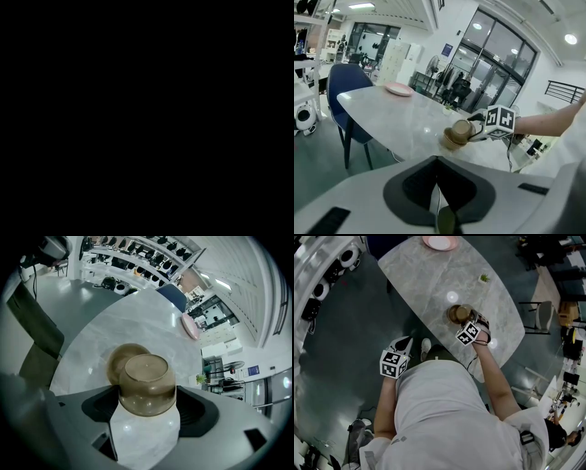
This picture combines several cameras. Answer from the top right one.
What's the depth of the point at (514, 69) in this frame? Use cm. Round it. Approximately 332 cm.
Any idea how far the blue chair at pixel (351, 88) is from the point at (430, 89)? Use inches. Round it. I get 130 in.
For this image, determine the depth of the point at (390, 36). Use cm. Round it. Around 303 cm.
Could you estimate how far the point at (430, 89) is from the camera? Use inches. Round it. About 145 in from the camera.
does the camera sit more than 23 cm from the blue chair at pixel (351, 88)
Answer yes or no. Yes
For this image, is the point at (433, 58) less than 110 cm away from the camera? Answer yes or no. No
